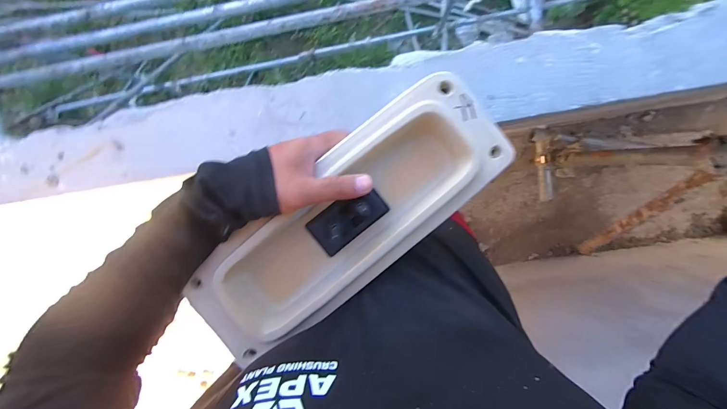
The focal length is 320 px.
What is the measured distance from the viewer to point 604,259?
131.6 cm

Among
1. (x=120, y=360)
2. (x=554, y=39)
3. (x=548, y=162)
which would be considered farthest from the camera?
(x=548, y=162)

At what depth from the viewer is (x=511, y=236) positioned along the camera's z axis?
142.7 centimetres

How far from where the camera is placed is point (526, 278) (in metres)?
1.27

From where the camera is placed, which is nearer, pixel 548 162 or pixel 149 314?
pixel 149 314

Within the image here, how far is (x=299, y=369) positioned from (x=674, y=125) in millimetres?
1926

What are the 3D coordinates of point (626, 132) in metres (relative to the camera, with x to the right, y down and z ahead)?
(1.096, -0.301, 1.324)

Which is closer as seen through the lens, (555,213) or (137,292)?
(137,292)

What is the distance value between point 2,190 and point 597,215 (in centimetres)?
185.0

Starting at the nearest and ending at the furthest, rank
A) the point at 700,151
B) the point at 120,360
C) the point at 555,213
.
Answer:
the point at 120,360 → the point at 700,151 → the point at 555,213

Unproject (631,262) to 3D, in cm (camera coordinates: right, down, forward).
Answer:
(104.0, 22.5, 123.6)

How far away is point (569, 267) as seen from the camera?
130.4 cm

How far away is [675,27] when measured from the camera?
17.04 inches

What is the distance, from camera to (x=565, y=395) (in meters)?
0.22

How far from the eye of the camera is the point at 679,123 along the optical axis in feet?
4.61

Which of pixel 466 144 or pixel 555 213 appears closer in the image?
pixel 466 144

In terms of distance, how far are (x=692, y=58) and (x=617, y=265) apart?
106.3cm

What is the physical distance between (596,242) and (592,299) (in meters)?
0.33

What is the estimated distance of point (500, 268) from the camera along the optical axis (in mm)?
1365

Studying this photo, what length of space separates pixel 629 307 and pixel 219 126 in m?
1.19

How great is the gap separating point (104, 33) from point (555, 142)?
192.3cm

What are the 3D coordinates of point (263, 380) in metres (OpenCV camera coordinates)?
(-0.071, 0.125, 0.226)

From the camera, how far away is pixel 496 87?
0.46 m
